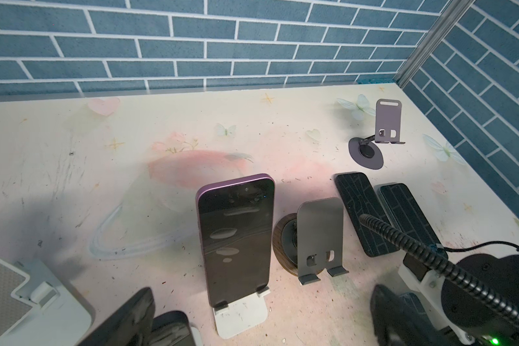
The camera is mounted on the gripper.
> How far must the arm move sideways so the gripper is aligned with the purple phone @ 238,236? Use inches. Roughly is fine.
left 1 inch
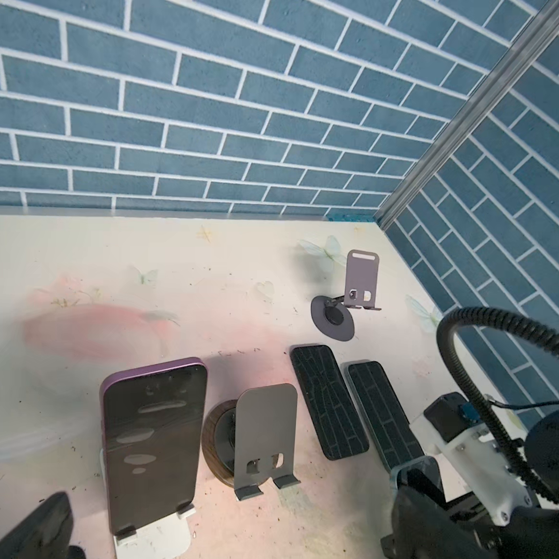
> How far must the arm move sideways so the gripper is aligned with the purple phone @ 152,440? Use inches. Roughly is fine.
left 2 inches
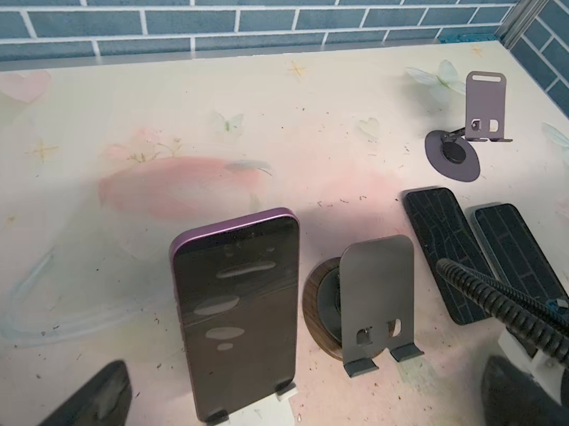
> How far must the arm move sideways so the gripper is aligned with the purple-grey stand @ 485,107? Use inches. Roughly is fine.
right 9 inches
